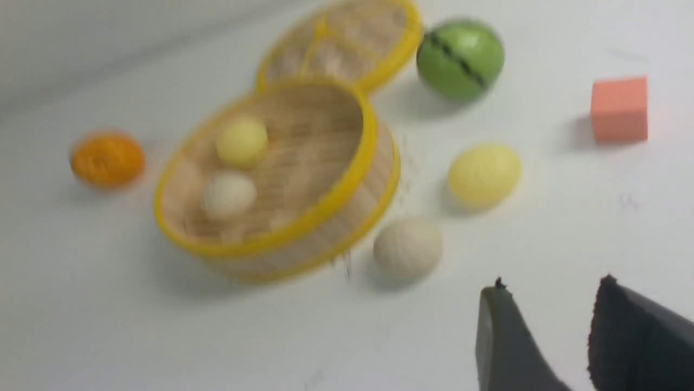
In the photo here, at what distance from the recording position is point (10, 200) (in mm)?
806

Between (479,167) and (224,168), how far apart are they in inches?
10.70

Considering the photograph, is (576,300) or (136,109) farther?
(136,109)

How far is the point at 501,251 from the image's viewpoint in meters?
0.35

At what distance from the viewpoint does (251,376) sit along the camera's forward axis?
382mm

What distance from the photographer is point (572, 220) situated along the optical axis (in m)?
0.34

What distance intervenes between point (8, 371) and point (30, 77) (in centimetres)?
55.3

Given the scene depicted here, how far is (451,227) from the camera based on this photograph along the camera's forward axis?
379mm

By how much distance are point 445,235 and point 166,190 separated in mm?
274

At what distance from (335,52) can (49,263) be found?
0.45 m

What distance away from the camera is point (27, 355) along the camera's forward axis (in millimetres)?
532

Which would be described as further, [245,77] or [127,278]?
[245,77]

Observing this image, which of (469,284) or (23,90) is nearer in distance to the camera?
(469,284)

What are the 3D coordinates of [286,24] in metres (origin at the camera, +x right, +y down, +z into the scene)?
(-0.103, -0.259, 0.711)

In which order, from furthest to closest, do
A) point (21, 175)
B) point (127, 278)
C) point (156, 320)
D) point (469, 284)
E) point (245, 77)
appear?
point (21, 175) → point (245, 77) → point (127, 278) → point (156, 320) → point (469, 284)

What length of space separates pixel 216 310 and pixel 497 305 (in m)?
0.38

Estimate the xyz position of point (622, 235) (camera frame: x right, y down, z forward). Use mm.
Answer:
(169, 20, 315)

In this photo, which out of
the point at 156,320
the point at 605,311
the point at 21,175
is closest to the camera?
the point at 605,311

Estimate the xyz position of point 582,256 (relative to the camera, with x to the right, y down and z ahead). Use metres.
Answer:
(0.145, 0.033, 0.319)

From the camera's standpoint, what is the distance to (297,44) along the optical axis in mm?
601

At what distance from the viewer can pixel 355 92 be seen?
423 mm

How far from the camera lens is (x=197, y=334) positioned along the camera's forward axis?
43.6 cm

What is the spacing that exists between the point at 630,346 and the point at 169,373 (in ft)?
1.34
